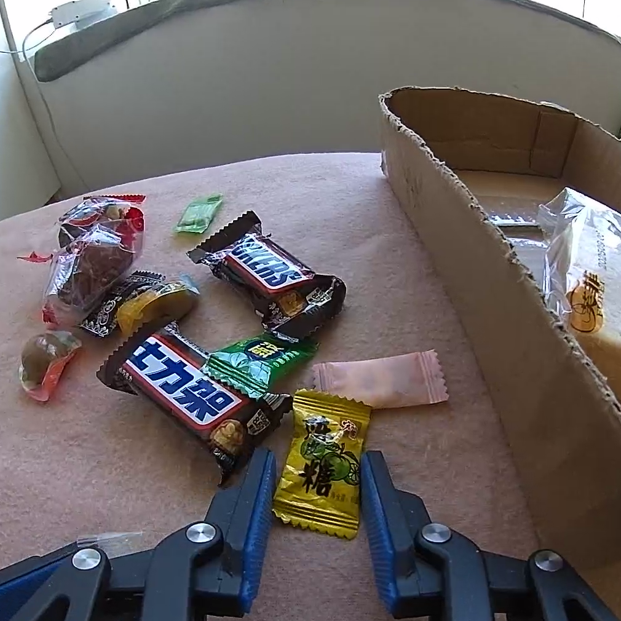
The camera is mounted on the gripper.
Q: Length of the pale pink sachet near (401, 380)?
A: 4.7 centimeters
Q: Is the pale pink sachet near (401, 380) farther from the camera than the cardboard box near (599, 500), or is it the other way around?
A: the pale pink sachet
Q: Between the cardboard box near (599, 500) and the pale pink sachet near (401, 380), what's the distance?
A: 8.4 centimeters
